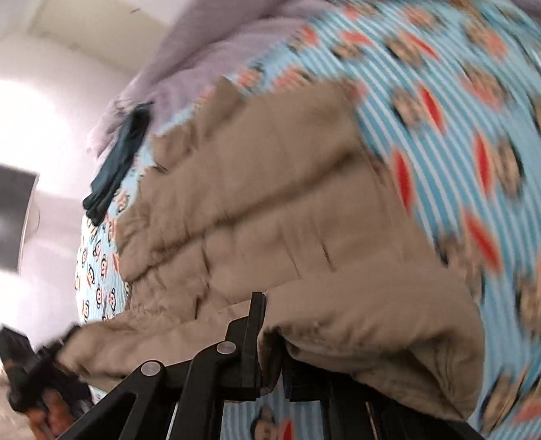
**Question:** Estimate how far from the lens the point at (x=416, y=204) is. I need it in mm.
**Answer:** 217 mm

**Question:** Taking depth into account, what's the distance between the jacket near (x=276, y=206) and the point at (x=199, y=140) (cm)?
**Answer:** 23.0 cm

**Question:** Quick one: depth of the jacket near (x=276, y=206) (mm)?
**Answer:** 275 mm

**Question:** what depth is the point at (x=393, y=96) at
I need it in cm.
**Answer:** 25.9 cm

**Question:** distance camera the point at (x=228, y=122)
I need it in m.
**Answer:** 0.380 m

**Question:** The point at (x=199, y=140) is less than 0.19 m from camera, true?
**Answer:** no

